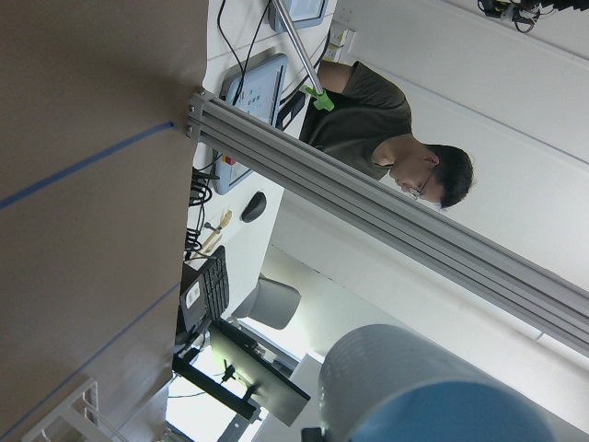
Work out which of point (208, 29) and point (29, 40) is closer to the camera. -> point (29, 40)
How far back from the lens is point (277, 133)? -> 54.4 centimeters
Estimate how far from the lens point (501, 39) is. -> 203.9 centimeters
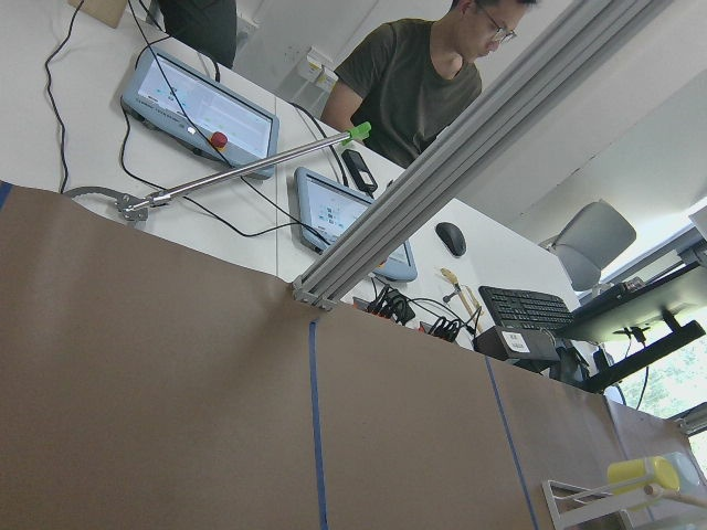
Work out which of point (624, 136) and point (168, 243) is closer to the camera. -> point (168, 243)
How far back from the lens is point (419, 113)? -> 160.6 centimeters
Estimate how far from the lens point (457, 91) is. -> 161.5 centimeters
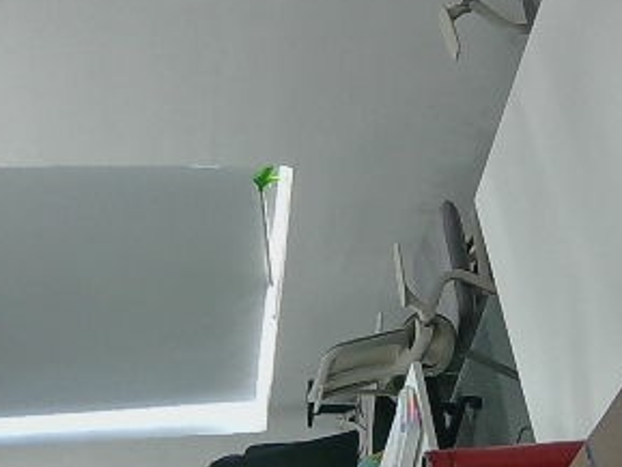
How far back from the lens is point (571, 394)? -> 135.3 centimeters
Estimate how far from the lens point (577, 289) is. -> 133.5 centimeters
